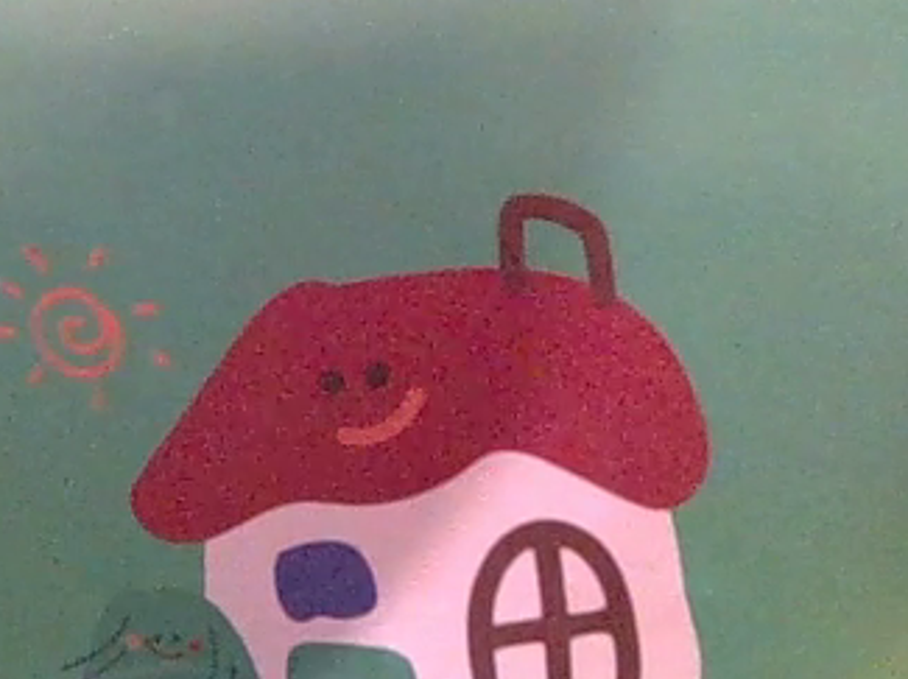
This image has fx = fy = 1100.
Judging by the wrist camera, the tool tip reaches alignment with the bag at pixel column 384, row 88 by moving up.
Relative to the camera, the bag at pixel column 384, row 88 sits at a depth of 6.3cm.
